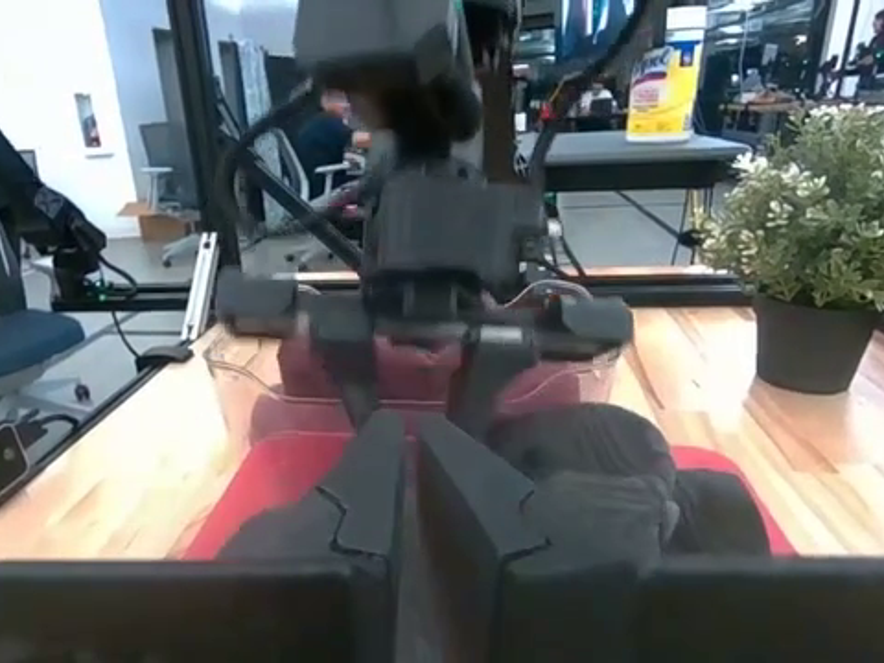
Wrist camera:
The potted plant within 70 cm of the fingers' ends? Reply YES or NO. YES
